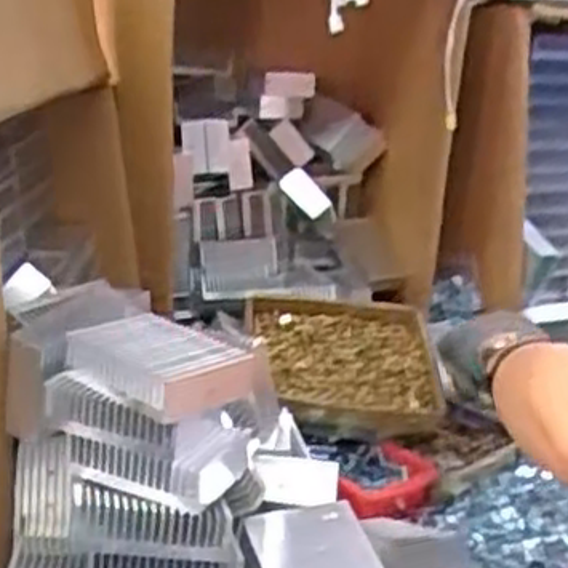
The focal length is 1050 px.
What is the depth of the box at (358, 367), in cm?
99.6
